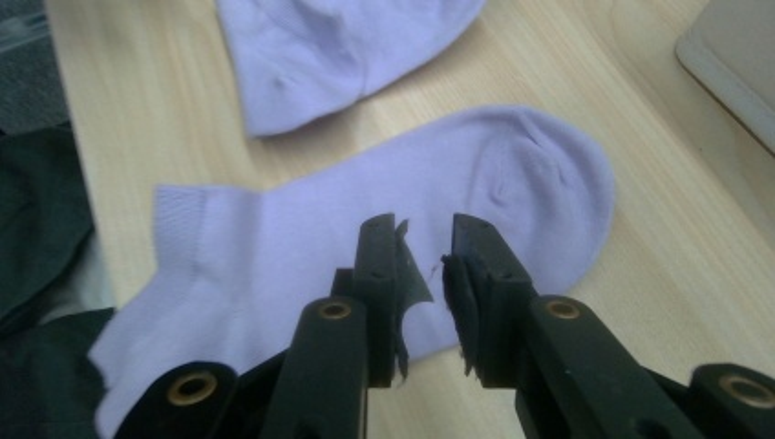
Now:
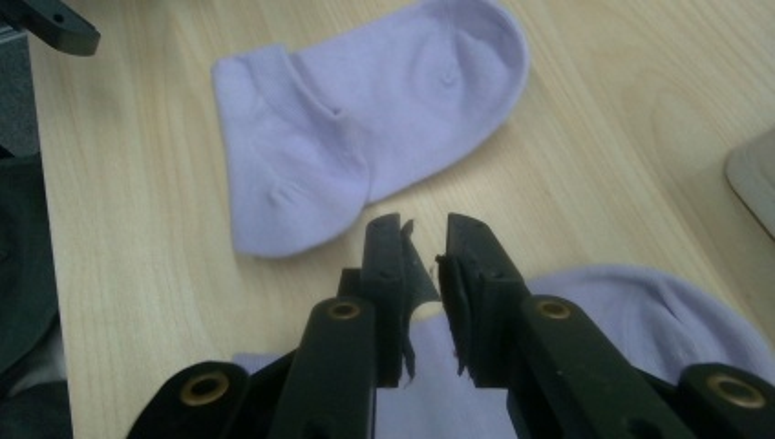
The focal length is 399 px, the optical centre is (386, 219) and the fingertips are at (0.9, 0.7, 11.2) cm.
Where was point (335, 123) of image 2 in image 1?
[330, 19]
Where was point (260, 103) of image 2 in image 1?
[261, 17]
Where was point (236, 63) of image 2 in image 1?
out of view
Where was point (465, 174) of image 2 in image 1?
[446, 69]
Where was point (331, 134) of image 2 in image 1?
[327, 34]
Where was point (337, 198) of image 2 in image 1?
[335, 85]
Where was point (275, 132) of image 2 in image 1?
[276, 41]
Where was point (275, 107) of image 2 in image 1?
[274, 18]
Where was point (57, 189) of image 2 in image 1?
[81, 107]
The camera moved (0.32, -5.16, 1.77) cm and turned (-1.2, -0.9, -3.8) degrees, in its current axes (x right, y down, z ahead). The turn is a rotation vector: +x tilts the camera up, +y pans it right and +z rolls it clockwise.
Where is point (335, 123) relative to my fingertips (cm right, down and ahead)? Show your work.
Same point in image 1: (330, 19)
Lens distortion: small
With the camera's turn undone = (330, 19) rotated by (1.2, 0.9, 3.8) degrees = (350, 6)
Shift in y = 6 - 123 = -117 px
Pixels from centre = 6 - 219 = -213 px
Depth = (focal length * move down - pixels from centre * move ahead) / shift = (399 * (-5.16) - (-213) * 1.77) / (-117) = (-2058.84 - (-377.01)) / (-117) = -1681.83 / (-117) = 14.4 cm
Right of the camera = (x - centre x) * depth / focal length = (335 - 386) * 14.4 / 399 = -1.8 cm
Down from the camera = (y - centre y) * depth / focal length = (123 - 219) * 14.4 / 399 = -3.5 cm
Offset = (right, down, depth) - fingertips = (-1.8, -3.5, 14.4) - (0.9, 0.7, 11.2) = (-2.7, -4.2, 3.2) cm
Between the fingers? no
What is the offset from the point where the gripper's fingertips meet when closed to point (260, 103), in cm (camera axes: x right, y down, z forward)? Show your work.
Same point in image 1: (261, 17)
Lens distortion: small
With the camera's turn undone = (261, 17) rotated by (1.2, 0.9, 3.8) degrees = (280, 0)
Shift in y = 0 - 103 = -103 px
Pixels from centre = 0 - 219 = -219 px
Depth = (focal length * move down - pixels from centre * move ahead) / shift = (399 * (-5.16) - (-219) * 1.77) / (-103) = (-2058.84 - (-387.63)) / (-103) = -1671.21 / (-103) = 16.2 cm
Right of the camera = (x - centre x) * depth / focal length = (260 - 386) * 16.2 / 399 = -5.1 cm
Down from the camera = (y - centre y) * depth / focal length = (103 - 219) * 16.2 / 399 = -4.7 cm
Offset = (right, down, depth) - fingertips = (-5.1, -4.7, 16.2) - (0.9, 0.7, 11.2) = (-6.0, -5.4, 5.0) cm
Between the fingers? no
